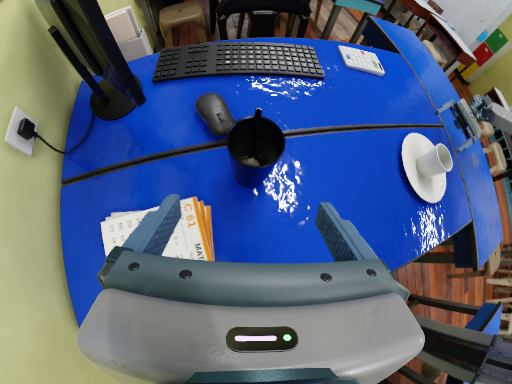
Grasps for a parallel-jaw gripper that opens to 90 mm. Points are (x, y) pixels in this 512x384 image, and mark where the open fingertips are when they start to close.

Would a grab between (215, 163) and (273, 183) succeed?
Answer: No

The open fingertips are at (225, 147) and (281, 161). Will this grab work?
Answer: Yes

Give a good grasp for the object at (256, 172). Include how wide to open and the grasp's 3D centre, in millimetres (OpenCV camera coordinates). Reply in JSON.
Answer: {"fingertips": [[224, 148], [282, 159]], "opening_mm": 90, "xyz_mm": [-4, -58, 314]}

